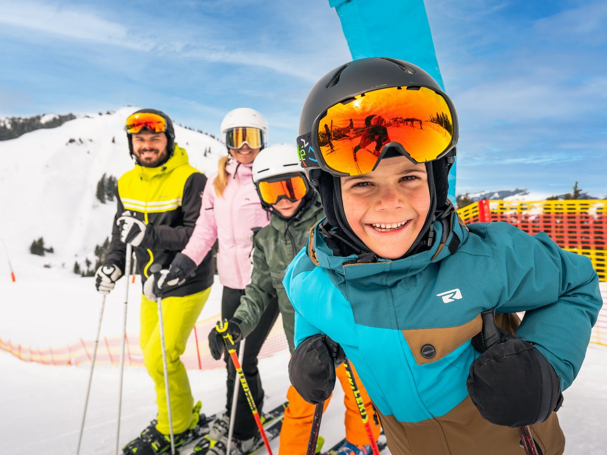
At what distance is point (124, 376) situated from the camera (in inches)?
236

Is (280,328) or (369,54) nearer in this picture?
(369,54)

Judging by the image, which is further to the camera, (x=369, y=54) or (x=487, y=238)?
(x=369, y=54)

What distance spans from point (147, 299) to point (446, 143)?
303 centimetres

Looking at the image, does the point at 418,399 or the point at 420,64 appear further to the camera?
the point at 420,64

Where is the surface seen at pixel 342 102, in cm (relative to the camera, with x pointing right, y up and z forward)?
(13, 42, 130)

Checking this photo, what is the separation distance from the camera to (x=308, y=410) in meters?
2.58

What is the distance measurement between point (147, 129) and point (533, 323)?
10.7ft

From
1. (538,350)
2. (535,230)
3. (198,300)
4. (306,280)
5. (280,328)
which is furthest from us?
(535,230)

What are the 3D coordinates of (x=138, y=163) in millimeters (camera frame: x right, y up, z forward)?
(-1478, 577, 3494)

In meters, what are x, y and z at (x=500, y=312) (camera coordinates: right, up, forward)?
(0.66, -0.29, 1.32)

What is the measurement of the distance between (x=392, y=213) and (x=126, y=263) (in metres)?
3.12

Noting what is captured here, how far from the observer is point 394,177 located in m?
1.27

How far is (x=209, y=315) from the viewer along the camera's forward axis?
37.5 ft

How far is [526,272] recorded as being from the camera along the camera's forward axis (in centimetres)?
113

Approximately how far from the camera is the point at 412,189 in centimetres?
128

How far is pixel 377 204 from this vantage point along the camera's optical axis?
4.13 feet

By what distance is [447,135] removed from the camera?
131cm

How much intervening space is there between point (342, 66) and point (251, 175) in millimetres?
1995

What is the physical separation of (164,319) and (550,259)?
2.96m

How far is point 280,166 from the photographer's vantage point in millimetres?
2650

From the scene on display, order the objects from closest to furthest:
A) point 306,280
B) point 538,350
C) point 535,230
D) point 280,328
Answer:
point 538,350 → point 306,280 → point 280,328 → point 535,230

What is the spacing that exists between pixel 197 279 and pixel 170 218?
1.93ft
